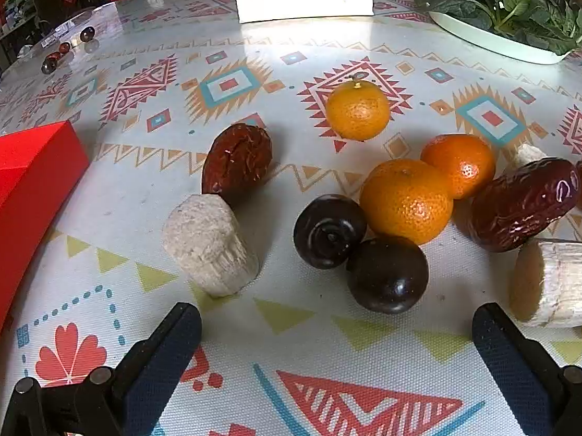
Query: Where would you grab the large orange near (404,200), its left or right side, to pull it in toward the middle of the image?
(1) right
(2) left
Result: 2
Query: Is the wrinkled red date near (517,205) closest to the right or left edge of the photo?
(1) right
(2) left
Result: 1
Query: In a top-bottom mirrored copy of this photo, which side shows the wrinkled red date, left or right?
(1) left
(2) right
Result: 2
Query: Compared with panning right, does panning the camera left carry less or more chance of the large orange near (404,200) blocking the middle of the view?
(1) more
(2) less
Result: 2
